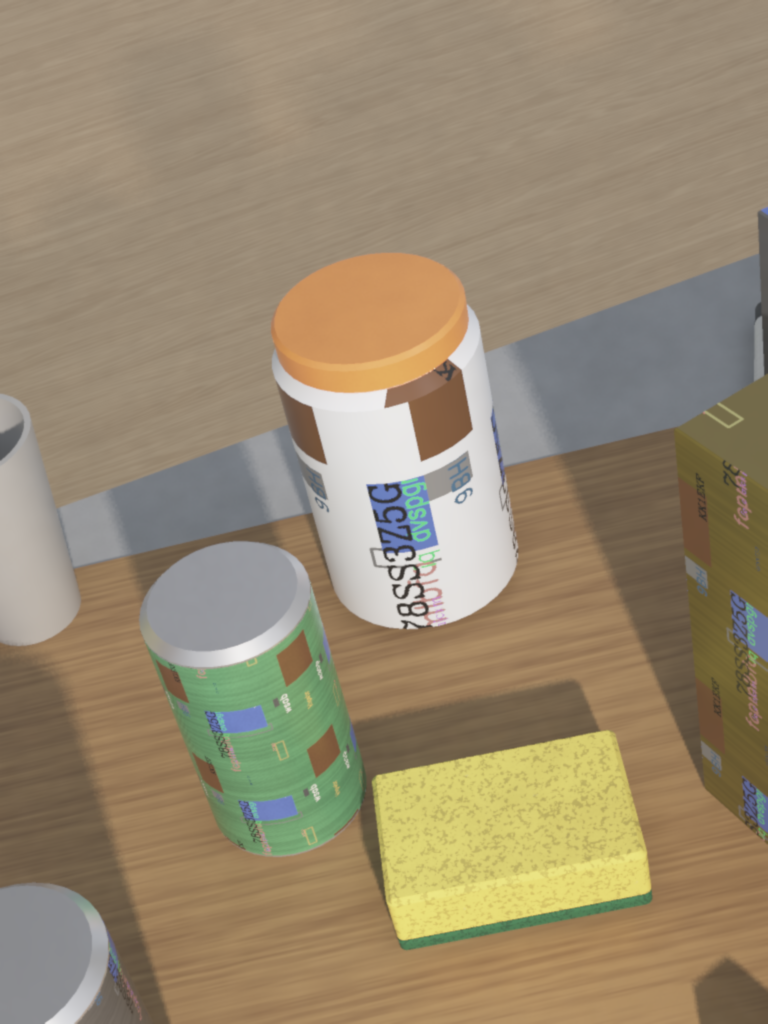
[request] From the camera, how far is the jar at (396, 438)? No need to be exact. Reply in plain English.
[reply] The jar at (396, 438) sits about 27 inches away.
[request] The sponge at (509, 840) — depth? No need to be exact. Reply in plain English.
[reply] 25 inches from the camera.
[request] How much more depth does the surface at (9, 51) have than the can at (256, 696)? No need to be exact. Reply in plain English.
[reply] My estimate is 103 inches.
